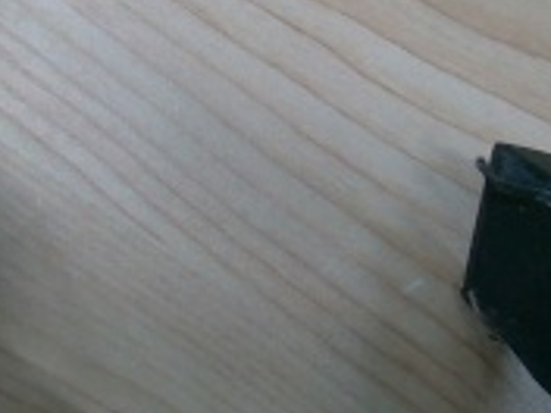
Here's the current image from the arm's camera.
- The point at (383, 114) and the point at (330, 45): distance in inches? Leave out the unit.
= 0.6
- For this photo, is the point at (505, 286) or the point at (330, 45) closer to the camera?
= point at (505, 286)
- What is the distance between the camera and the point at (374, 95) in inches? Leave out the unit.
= 4.8
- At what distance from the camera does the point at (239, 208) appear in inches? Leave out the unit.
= 4.3
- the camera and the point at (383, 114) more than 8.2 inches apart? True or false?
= False.
